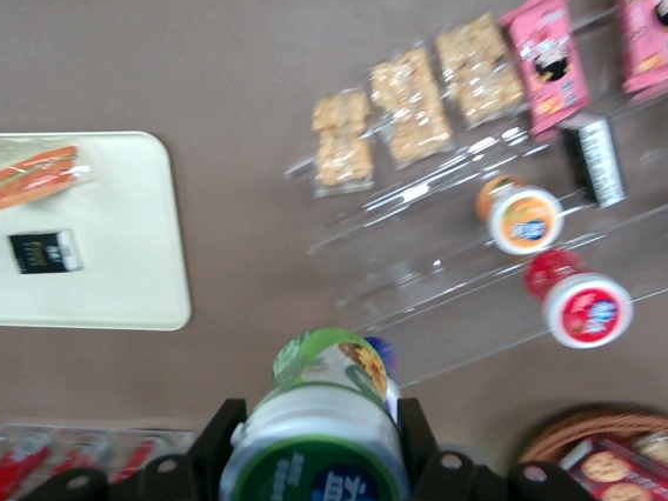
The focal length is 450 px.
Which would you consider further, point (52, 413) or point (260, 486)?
point (52, 413)

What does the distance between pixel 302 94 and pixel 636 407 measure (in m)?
0.599

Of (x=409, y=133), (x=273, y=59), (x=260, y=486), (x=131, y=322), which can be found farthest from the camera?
(x=131, y=322)

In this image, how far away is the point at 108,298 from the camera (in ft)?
2.101

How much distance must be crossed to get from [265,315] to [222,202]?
0.528 feet

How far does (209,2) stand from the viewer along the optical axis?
51.0 cm

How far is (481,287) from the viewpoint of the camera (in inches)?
22.25

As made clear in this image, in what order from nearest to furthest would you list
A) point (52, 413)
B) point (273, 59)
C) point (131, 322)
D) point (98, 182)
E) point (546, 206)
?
point (546, 206) → point (273, 59) → point (98, 182) → point (131, 322) → point (52, 413)

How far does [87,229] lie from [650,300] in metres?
0.731

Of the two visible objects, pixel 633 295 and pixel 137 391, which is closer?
pixel 633 295

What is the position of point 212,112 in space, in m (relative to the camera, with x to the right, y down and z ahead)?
(-0.144, -0.164, 0.546)

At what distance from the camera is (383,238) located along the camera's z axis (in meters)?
0.563

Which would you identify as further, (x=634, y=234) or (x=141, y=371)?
(x=141, y=371)

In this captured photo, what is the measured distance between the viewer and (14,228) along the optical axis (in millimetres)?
625

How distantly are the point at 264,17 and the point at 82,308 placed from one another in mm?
463

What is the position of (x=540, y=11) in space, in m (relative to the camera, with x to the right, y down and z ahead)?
(0.192, -0.223, 0.415)

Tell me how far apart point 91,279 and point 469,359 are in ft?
1.734

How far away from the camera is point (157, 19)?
0.523 m

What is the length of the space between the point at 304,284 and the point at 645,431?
1.586ft

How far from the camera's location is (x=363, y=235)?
566 mm

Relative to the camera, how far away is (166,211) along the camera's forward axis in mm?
589

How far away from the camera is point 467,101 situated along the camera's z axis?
18.02 inches

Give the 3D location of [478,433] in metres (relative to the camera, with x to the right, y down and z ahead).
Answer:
(0.206, 0.262, 0.633)
